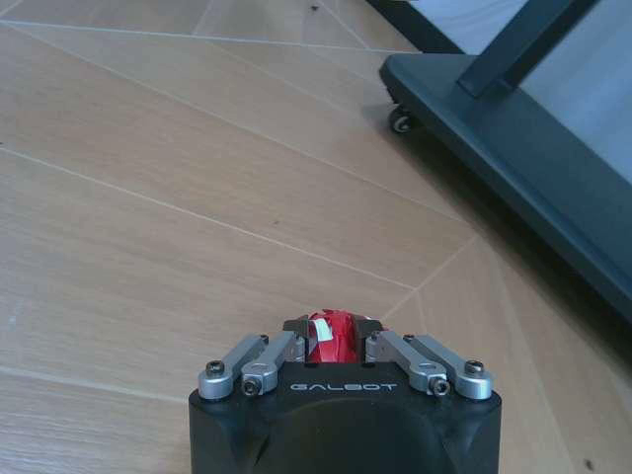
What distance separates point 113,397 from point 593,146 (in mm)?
876

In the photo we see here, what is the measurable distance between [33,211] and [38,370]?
0.349 ft

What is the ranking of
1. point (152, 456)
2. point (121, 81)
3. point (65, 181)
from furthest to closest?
point (121, 81) → point (65, 181) → point (152, 456)

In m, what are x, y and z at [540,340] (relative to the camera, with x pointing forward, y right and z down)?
(0.419, 0.254, 0.110)

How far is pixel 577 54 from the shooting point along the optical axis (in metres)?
0.703

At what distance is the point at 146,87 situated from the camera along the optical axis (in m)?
0.373

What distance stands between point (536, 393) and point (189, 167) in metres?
0.385

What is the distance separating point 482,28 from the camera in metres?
0.797

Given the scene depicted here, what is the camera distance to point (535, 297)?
0.468 metres

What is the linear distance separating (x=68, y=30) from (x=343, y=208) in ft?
1.047

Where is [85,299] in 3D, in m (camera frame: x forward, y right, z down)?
(0.229, -0.134, 0.035)

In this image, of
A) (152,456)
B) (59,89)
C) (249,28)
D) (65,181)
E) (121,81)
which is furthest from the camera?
(249,28)

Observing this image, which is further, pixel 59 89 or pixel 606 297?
pixel 606 297

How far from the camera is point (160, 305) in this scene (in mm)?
249

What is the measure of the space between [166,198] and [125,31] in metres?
0.239

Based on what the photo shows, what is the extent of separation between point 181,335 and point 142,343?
2.3 centimetres

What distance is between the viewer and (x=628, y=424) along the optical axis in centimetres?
39.9

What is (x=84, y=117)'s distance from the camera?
314 mm

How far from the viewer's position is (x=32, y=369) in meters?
0.197

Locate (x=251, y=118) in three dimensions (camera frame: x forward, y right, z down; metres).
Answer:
(0.422, -0.064, -0.133)

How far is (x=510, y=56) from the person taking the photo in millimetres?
507

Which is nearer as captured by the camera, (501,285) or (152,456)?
(152,456)

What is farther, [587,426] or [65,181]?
[587,426]
